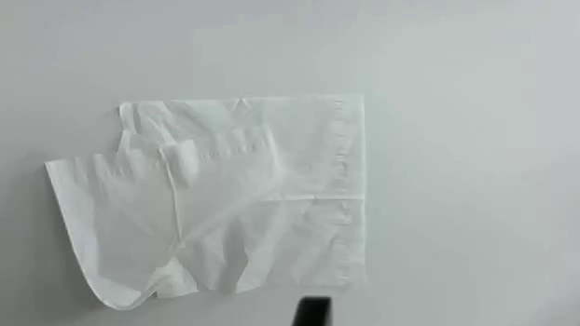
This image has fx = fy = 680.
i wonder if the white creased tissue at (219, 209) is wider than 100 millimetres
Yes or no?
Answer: Yes
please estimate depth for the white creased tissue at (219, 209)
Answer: 0.658 metres
